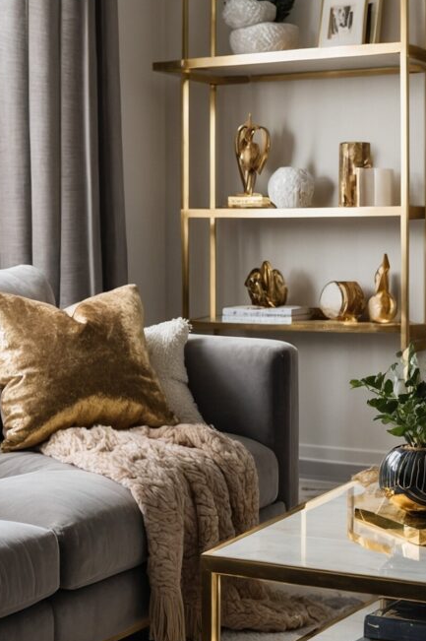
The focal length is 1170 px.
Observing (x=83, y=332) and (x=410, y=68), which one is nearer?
(x=83, y=332)

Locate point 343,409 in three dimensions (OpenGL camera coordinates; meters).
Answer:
(0.53, -0.36, -4.77)

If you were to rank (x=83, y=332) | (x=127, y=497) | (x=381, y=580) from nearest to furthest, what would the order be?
(x=381, y=580)
(x=127, y=497)
(x=83, y=332)

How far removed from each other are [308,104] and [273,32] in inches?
14.4

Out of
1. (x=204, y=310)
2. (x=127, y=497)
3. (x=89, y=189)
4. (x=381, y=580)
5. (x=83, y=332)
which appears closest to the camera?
(x=381, y=580)

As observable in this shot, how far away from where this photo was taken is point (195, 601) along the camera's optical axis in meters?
2.78

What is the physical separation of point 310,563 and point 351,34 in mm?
2913

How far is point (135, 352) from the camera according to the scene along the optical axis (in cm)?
318

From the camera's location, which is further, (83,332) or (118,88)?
(118,88)

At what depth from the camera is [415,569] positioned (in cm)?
202

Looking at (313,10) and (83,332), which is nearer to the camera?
(83,332)

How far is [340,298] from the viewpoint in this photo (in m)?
4.58

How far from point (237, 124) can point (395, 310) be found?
1.10 m

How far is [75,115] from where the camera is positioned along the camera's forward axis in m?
4.24

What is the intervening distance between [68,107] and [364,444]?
70.0 inches

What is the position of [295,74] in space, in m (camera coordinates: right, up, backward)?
(0.34, 1.01, -4.76)

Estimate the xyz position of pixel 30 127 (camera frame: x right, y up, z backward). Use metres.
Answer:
(-0.63, 0.67, -4.04)

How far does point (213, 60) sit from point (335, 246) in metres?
0.90

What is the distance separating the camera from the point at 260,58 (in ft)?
14.8

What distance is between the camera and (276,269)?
490cm

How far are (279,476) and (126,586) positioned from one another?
799mm

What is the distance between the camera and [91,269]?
4268mm

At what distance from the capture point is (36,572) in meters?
2.27
